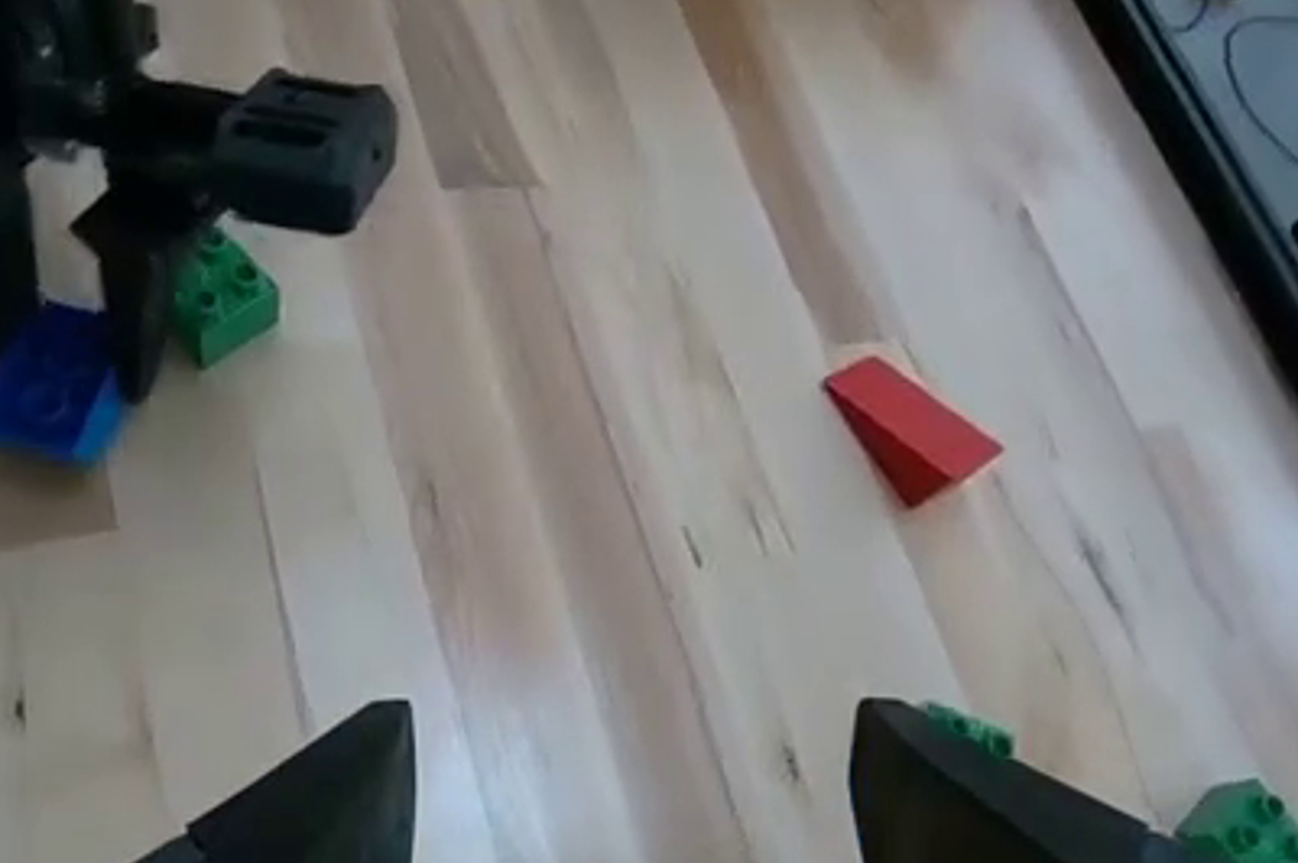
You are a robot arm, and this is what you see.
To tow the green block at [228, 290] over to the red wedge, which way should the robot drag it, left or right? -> right
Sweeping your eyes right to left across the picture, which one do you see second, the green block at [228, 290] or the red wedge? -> the green block
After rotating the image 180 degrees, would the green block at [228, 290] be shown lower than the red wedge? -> yes
